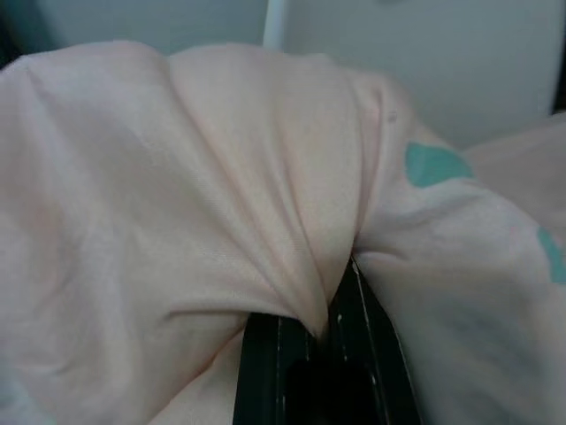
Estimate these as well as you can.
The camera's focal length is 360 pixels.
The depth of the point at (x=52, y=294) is 3 in.
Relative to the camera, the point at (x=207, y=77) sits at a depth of 4 in.
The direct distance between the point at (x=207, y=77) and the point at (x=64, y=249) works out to 2 in.
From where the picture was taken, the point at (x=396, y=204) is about 3 in away.
